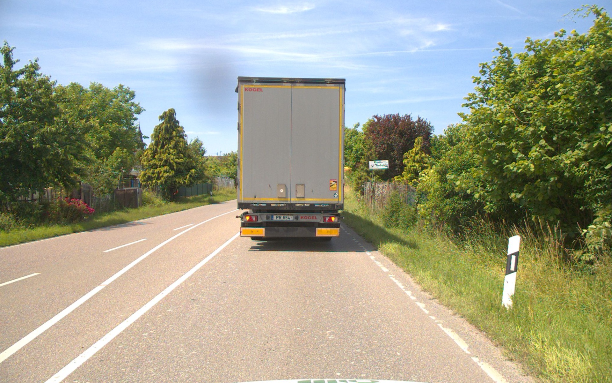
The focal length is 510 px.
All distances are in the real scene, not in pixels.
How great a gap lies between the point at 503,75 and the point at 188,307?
715cm

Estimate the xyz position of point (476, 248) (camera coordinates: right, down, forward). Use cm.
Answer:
(361, 124, 1125)

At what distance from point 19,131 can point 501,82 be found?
1674 cm

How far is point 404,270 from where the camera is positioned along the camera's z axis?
31.2 ft

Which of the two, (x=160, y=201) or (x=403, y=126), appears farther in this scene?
(x=403, y=126)

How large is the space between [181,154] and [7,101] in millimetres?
24374

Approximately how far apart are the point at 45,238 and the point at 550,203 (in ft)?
48.8

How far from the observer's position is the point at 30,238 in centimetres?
1590

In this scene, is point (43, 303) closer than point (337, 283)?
Yes

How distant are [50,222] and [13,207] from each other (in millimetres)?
1355

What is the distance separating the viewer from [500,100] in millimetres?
9800

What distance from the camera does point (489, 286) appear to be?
7797 mm

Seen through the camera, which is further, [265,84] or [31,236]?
[31,236]

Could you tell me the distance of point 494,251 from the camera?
10.9 metres

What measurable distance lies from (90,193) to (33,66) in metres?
9.51

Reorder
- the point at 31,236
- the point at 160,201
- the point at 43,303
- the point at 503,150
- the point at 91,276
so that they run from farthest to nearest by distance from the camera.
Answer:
the point at 160,201 → the point at 31,236 → the point at 503,150 → the point at 91,276 → the point at 43,303

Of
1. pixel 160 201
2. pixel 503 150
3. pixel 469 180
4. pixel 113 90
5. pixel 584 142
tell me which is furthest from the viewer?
pixel 113 90

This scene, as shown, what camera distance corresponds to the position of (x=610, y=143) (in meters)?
7.92

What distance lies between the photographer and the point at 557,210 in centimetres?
931

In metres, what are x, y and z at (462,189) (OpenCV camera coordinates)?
(3.10, 0.02, 10.51)

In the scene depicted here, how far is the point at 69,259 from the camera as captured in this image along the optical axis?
1089 centimetres

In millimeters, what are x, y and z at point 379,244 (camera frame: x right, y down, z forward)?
(1750, 1346, 13128)

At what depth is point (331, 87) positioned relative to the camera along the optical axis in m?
12.1
